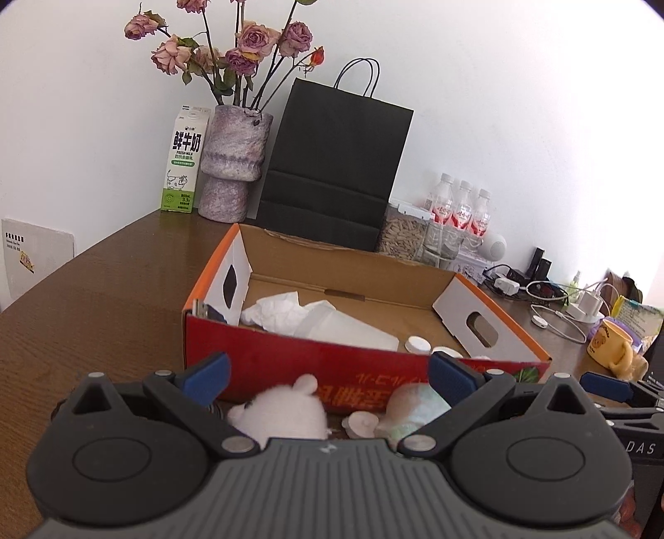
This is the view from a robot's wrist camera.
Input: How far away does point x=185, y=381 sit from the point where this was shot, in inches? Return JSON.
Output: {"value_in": 4}
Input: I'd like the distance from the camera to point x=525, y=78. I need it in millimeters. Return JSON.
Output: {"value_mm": 614}
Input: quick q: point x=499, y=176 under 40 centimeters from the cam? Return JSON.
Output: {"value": false}
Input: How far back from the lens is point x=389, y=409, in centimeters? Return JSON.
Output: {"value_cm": 19}
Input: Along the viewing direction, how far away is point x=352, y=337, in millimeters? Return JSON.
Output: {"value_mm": 252}
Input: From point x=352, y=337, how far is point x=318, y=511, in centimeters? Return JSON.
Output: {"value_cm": 21}
